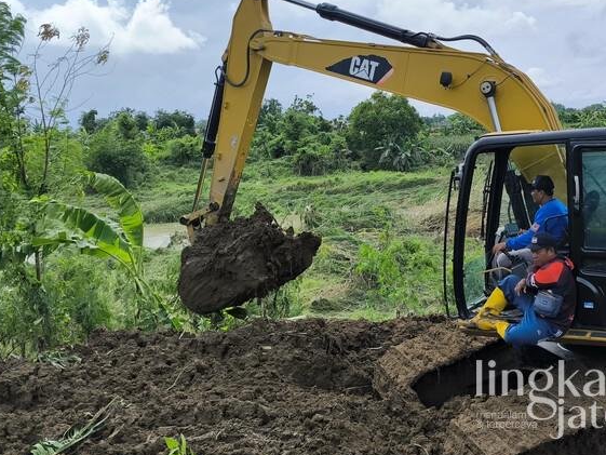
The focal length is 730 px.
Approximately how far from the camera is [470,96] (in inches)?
234

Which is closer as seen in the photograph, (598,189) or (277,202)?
(598,189)

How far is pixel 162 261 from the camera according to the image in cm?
1341

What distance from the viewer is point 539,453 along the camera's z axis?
405cm

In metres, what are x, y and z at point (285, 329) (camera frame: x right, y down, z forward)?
(-0.17, 0.99, 7.21)

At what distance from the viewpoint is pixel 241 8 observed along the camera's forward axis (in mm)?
7452

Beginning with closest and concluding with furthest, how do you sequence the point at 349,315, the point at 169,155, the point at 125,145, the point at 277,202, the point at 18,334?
the point at 18,334
the point at 349,315
the point at 277,202
the point at 125,145
the point at 169,155

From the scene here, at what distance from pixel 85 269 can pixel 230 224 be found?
218 cm

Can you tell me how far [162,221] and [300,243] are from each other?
15.5m

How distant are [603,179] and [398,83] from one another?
236 cm

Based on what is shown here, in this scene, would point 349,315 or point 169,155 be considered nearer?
point 349,315

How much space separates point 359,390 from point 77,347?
2779mm

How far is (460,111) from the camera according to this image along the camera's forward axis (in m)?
6.02

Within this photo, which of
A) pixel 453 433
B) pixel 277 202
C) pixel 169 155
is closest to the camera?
pixel 453 433

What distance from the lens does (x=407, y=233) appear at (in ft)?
48.5

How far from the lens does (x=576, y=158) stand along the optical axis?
4.53m

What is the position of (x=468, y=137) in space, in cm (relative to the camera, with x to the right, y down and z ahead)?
(729, -395, 3199)

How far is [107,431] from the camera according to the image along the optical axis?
5190 mm

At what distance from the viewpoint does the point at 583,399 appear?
4.34 meters

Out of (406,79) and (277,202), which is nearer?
(406,79)

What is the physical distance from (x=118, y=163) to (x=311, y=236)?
21637mm

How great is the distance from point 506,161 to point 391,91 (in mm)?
1443

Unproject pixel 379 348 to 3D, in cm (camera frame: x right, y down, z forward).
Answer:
(71, 111, 677)
